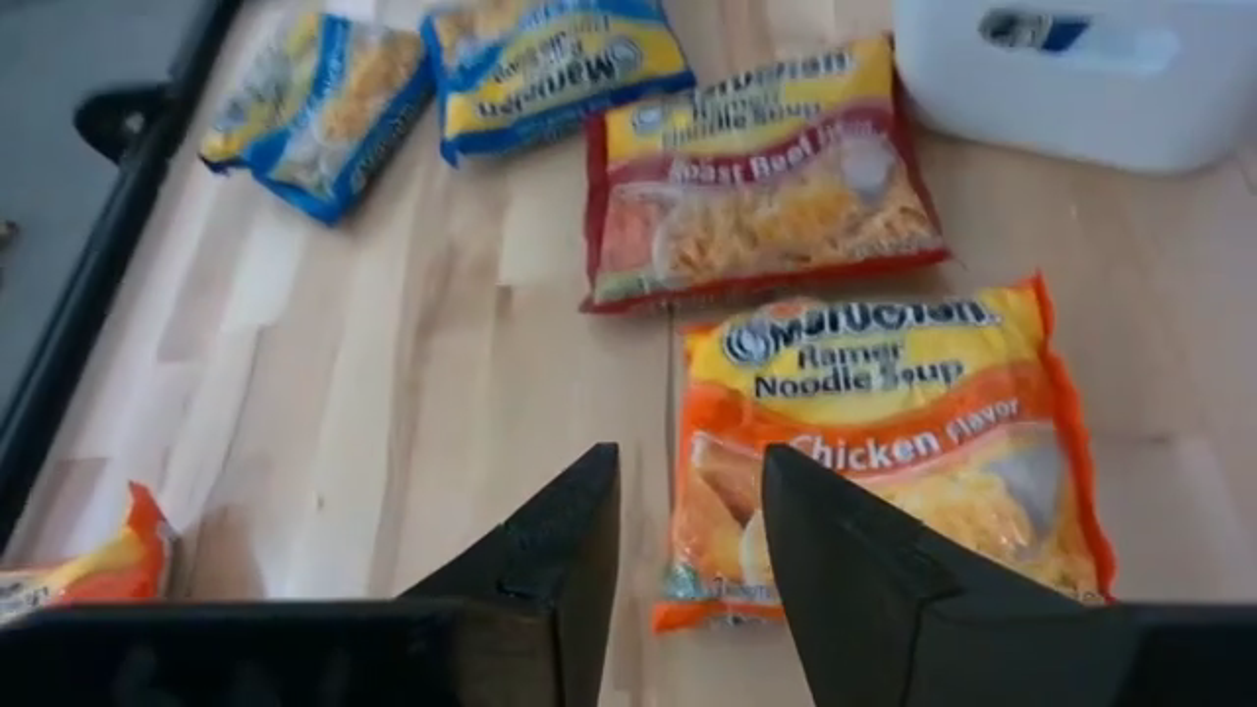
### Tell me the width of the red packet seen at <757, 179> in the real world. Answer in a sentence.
The real width of the red packet seen at <757, 179> is roughly 13.8 centimetres.

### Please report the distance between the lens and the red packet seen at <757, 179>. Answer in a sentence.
Seen from the camera, the red packet seen at <757, 179> lies at a depth of 25.3 centimetres.

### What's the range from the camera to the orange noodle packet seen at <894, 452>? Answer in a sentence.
Along the camera's viewing axis, the orange noodle packet seen at <894, 452> is 19.6 centimetres out.

